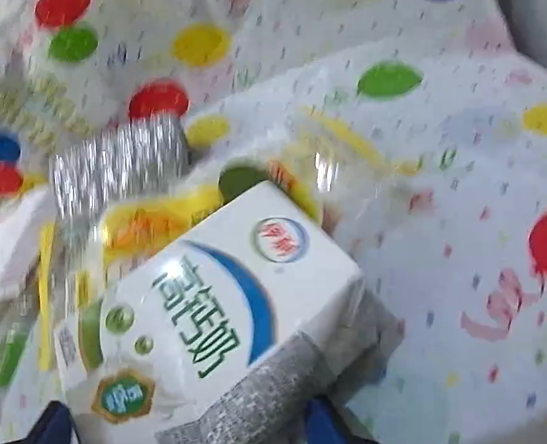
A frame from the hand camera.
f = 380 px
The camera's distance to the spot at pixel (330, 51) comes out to 0.30m.
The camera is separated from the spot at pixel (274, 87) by 0.31m.
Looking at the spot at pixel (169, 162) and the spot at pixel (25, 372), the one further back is the spot at pixel (169, 162).
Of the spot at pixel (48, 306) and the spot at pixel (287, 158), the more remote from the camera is the spot at pixel (287, 158).
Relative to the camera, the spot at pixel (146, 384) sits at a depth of 0.10m.
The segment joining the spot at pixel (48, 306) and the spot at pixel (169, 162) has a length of 0.13m.
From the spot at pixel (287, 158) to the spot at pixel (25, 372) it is 0.21m.
